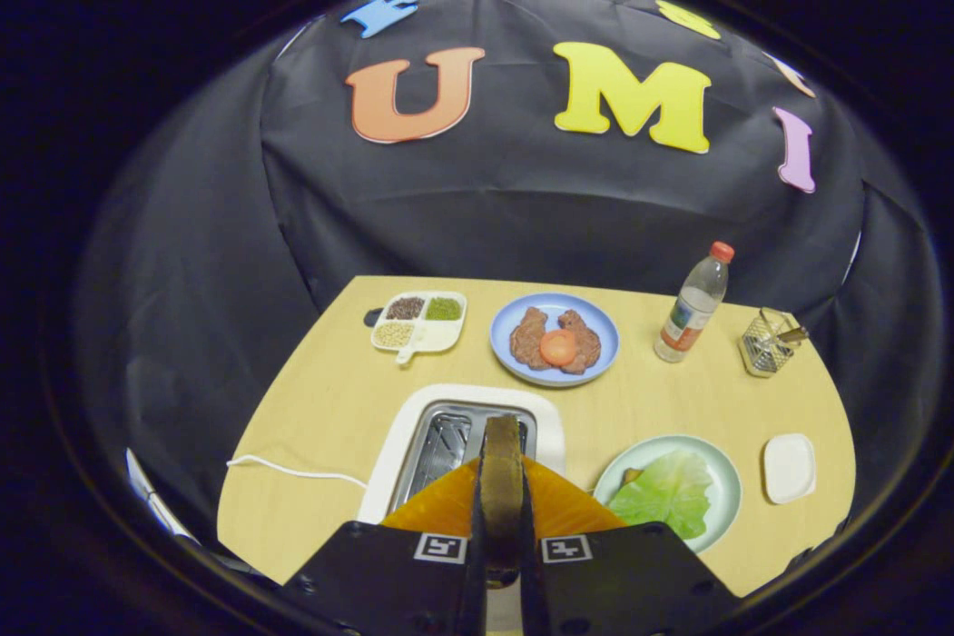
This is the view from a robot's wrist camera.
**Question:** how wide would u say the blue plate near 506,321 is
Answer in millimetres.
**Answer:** About 209 mm

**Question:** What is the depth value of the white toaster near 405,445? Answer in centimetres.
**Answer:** About 16.9 cm

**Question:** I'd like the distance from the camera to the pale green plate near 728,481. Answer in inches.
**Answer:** About 9.4 in

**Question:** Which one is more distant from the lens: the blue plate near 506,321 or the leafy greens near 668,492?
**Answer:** The blue plate

